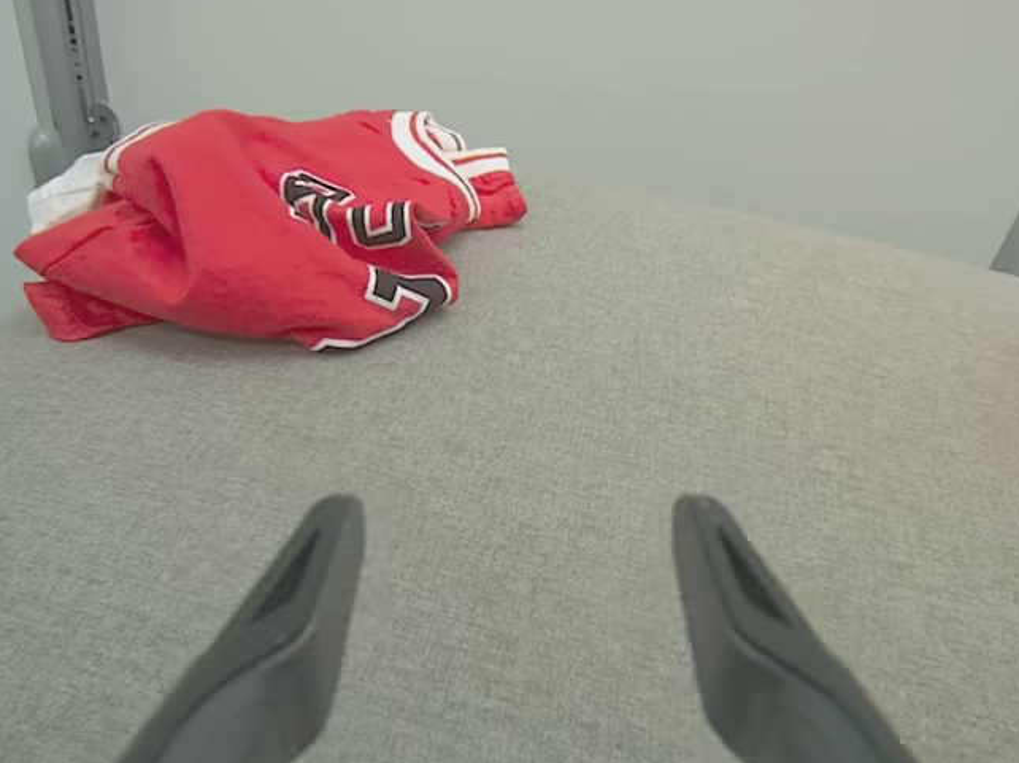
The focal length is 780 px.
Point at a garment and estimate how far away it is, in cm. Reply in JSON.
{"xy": [249, 227], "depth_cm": 27.8}
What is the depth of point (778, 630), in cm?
8.1
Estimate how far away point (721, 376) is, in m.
0.316
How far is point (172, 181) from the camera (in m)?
0.272
